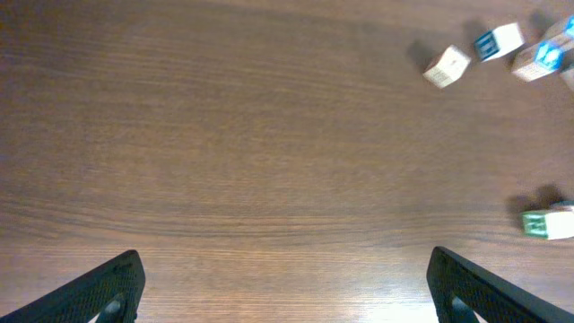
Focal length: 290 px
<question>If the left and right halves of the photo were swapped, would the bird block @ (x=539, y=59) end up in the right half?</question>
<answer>no</answer>
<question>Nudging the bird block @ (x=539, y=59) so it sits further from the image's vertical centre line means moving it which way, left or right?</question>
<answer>right</answer>
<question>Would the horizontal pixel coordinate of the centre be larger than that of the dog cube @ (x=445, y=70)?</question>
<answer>no</answer>
